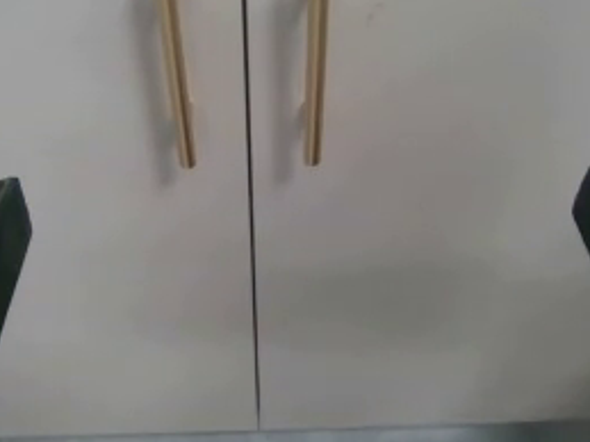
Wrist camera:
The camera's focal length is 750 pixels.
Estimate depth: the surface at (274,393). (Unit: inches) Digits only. 29.0
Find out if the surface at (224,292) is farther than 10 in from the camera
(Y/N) Y.
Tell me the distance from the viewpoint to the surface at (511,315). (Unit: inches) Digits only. 26.2
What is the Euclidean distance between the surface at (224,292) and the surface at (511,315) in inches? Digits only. 10.2
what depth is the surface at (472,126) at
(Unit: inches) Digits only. 19.2
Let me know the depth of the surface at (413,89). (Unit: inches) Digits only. 18.1
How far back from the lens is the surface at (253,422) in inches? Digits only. 30.8
